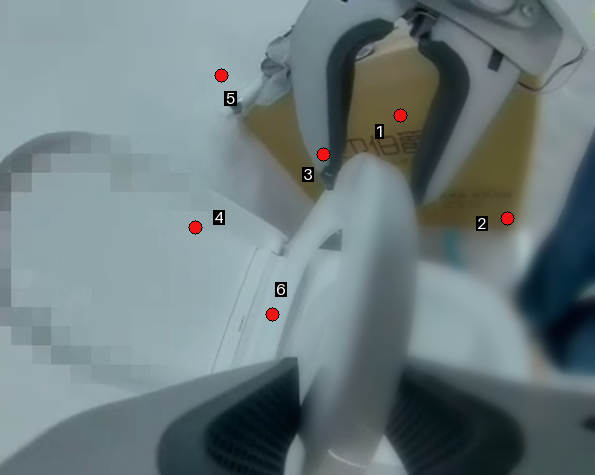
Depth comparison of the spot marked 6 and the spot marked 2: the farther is the spot marked 2.
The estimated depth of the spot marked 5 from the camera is 70.5 centimetres.
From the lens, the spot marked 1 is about 50.4 centimetres away.
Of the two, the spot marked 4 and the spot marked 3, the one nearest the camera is the spot marked 3.
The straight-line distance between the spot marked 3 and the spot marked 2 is 82.3 centimetres.
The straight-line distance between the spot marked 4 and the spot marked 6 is 23.4 centimetres.
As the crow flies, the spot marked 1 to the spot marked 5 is 58.2 centimetres.
